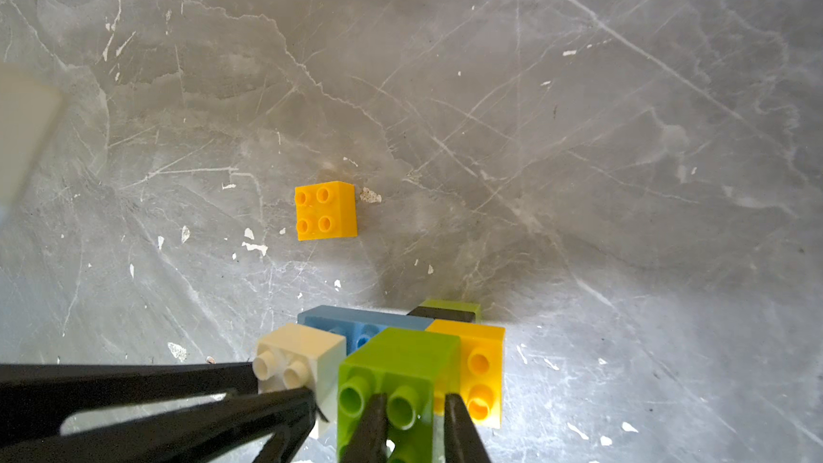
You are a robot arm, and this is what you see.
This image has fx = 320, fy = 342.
> if the hand moves 20 centimetres straight ahead, does it still fall short of the yellow brick @ 325,201
True or false?
False
> gripper pushed 9 centimetres where it points... still short of the blue brick @ 357,325? True or false?
False
> gripper to the yellow brick @ 325,201: go left or go right? Use a full sentence.
To line up with the yellow brick @ 325,201, the gripper must shift left.
> Along the viewing direction, how far away is the lime green brick @ 408,363? Give it in centimetres. No need to be exact. Use a full sentence.
The range from the camera to the lime green brick @ 408,363 is 9 centimetres.
> need to line the fingers up with the blue brick @ 357,325, which way, left or right? Use a full sentence.
The side of the gripper that the blue brick @ 357,325 is on is the left.
